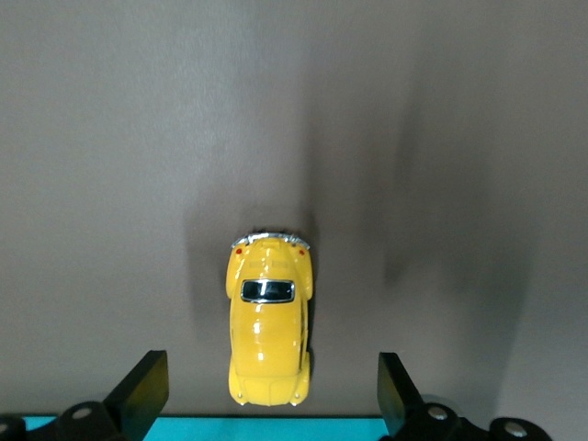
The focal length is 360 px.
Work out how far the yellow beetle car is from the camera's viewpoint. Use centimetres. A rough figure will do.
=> 18 centimeters
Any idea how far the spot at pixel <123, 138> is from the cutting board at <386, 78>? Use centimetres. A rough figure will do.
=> not in frame
